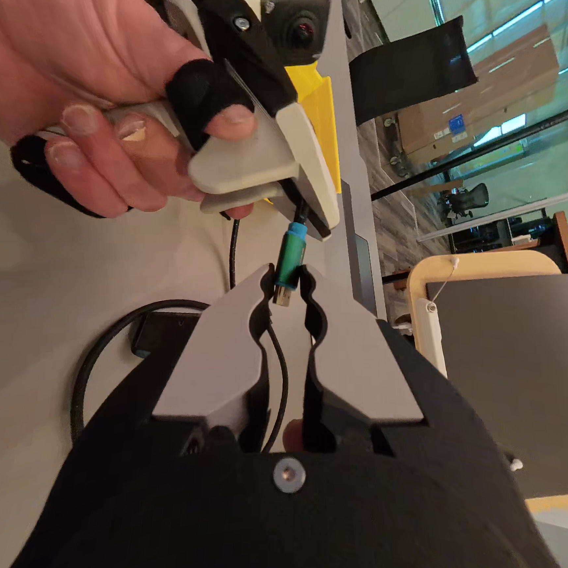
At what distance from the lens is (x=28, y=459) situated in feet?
0.572

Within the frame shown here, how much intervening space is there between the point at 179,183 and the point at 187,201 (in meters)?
0.177

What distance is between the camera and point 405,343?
8.4 centimetres

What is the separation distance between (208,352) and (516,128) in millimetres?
5012

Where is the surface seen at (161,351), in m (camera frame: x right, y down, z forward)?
(-0.037, 0.021, 0.080)

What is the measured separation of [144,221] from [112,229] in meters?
0.032

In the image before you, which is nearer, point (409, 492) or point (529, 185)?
point (409, 492)

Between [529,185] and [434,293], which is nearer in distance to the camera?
[434,293]

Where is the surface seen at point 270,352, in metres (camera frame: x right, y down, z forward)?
(-0.018, 0.095, 0.360)

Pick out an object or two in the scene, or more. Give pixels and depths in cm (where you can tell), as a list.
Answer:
- grey table (74,268): 21.7 cm
- green-and-blue plug (287,268): 13.2 cm
- white laptop stand (427,322): 34.4 cm
- black switch (163,333)
- yellow bin (316,114): 43.1 cm

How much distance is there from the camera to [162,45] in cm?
11.2

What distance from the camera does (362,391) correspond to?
0.068 metres

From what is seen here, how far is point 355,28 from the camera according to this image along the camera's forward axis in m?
3.574

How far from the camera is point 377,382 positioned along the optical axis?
71 mm

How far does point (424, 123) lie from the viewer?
330.8 centimetres

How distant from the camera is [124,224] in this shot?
0.832 feet

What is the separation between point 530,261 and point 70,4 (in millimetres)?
538
